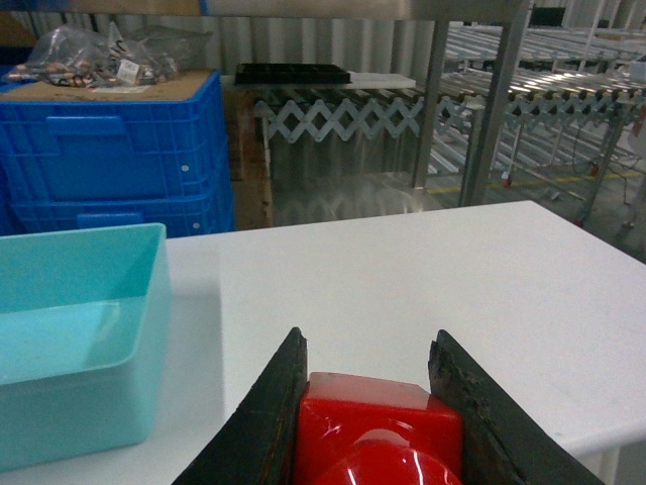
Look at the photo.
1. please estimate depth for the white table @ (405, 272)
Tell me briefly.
Looks like 60.9 centimeters.
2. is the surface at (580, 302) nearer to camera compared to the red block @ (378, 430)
No.
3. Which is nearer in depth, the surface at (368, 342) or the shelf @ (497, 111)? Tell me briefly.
The surface at (368, 342), I think.
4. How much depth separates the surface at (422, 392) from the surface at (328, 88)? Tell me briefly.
159.4 centimeters farther.
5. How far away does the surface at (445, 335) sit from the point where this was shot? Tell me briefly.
Maybe 10.3 centimeters.
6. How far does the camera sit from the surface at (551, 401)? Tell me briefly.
Depth: 41.1 centimeters.
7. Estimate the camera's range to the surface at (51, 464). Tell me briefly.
Estimated at 33.3 centimeters.
